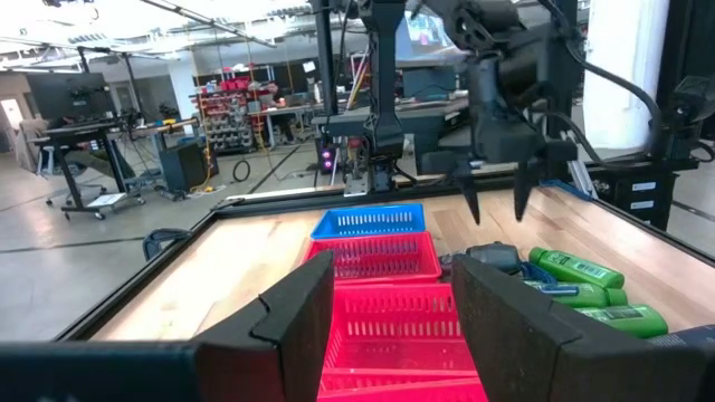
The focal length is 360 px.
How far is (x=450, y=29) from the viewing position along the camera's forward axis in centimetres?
44.3

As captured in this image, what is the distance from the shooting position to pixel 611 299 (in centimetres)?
37.5

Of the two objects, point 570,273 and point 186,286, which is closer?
point 570,273

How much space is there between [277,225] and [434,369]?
52.9 centimetres

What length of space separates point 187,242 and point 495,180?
699 mm

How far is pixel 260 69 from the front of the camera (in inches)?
170.39

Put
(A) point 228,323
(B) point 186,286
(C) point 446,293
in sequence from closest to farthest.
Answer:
1. (A) point 228,323
2. (C) point 446,293
3. (B) point 186,286

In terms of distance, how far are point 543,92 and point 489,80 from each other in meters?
0.063

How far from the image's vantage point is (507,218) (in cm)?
68.4

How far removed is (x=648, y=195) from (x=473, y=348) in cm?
100.6

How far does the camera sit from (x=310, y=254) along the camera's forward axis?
0.521 m

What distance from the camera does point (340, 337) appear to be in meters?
0.408

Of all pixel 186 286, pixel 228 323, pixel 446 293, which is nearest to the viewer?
pixel 228 323

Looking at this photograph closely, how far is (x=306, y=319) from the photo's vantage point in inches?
2.87

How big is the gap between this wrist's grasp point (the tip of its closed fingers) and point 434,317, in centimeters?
29.9

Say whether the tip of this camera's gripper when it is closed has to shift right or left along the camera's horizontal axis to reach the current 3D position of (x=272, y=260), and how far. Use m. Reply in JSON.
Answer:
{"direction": "left", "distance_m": 0.165}

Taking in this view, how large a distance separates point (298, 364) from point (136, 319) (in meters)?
0.544

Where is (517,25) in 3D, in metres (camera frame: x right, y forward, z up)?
(0.189, 0.431, 0.215)

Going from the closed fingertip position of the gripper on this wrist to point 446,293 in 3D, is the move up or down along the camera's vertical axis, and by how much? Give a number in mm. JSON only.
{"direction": "down", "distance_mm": 71}

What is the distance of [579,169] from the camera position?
0.726 meters

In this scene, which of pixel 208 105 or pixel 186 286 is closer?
pixel 186 286

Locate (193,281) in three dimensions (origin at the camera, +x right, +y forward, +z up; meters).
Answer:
(-0.273, 0.590, -0.127)

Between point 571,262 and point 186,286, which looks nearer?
point 571,262

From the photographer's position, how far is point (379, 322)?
1.301ft

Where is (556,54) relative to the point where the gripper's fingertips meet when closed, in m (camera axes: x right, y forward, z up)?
(0.190, 0.257, 0.172)

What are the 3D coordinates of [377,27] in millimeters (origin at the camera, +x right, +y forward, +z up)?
(28, 607, 298)
